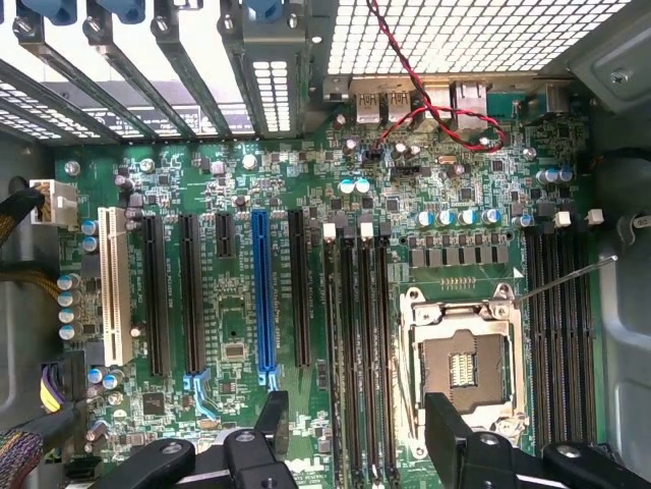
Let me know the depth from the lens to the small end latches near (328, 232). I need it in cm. 21.8
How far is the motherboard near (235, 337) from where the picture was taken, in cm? 23.4
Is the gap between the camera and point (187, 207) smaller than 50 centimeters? yes
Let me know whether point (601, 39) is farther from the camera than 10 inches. no
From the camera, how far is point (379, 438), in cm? 23.7
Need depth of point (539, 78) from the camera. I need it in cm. 21.7
